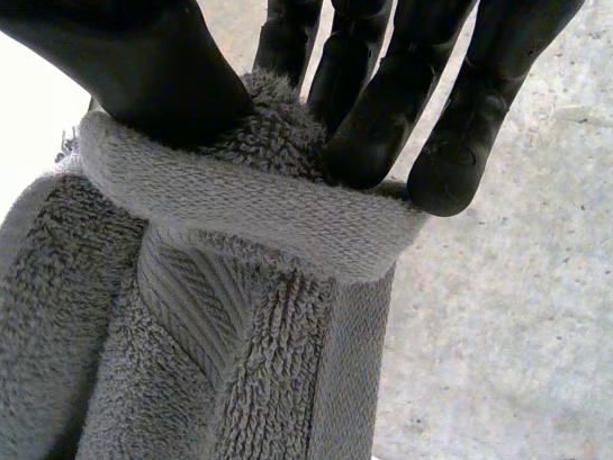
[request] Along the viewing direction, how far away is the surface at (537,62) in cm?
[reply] 63.0 cm
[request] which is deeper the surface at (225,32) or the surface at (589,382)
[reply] the surface at (225,32)
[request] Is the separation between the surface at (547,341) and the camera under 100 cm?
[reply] yes
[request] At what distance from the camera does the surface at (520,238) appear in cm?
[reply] 63.4 cm
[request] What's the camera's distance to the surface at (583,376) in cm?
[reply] 60.5 cm
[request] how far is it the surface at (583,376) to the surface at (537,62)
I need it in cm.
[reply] 44.2 cm
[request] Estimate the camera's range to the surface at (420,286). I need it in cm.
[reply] 68.0 cm
